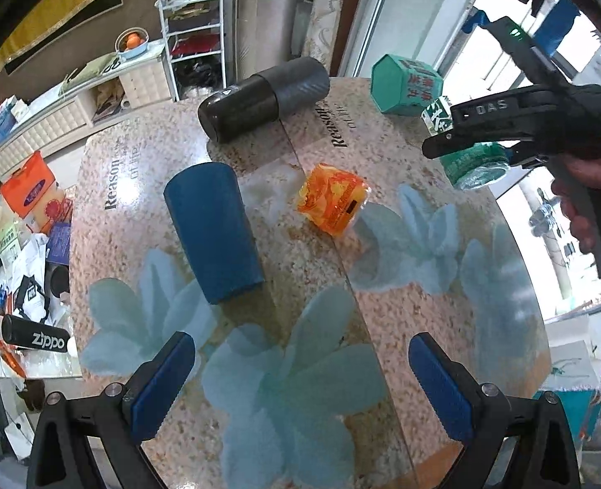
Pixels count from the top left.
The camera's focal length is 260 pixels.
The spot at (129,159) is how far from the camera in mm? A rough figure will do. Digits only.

287

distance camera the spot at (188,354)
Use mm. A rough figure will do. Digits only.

105

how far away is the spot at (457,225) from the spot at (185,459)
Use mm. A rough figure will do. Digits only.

434

